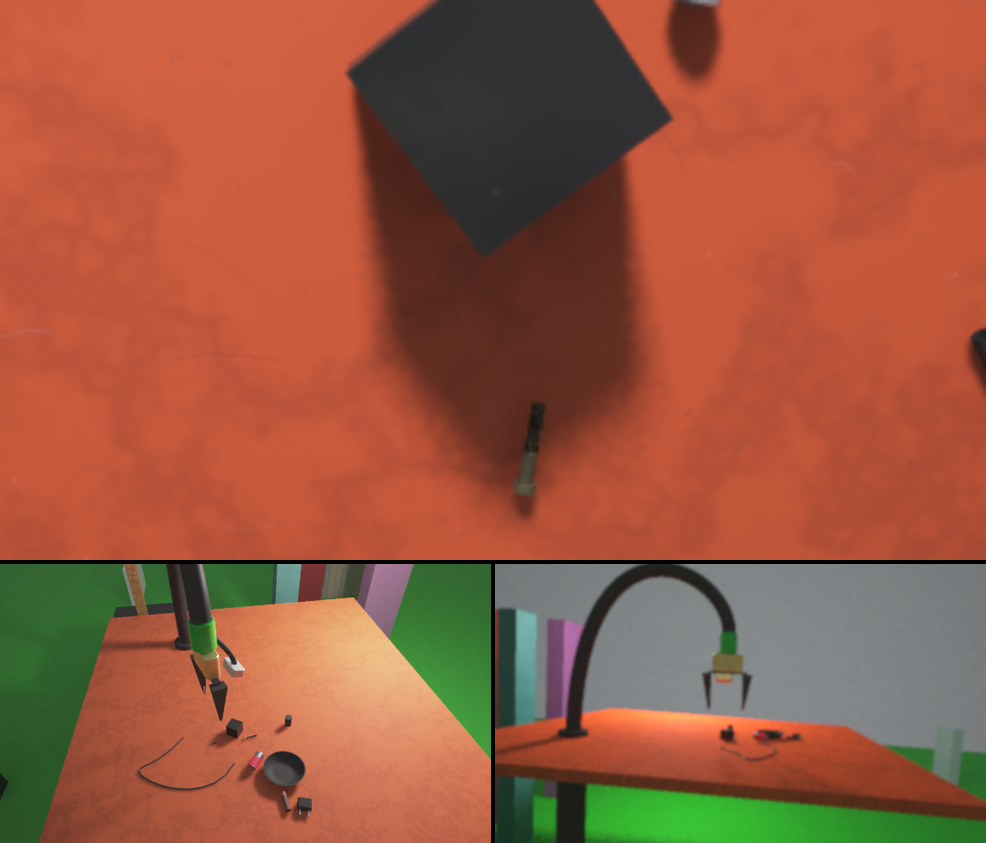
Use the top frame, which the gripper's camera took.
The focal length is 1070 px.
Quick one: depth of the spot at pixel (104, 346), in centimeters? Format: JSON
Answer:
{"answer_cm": 20.8}
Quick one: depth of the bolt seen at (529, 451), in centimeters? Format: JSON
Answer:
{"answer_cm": 21.9}
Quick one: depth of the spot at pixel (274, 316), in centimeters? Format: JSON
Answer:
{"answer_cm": 21.0}
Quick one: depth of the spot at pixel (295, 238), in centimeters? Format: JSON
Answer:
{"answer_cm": 20.7}
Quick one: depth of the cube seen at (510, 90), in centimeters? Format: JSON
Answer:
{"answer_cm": 16.9}
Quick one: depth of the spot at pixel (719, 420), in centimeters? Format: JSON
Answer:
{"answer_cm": 22.6}
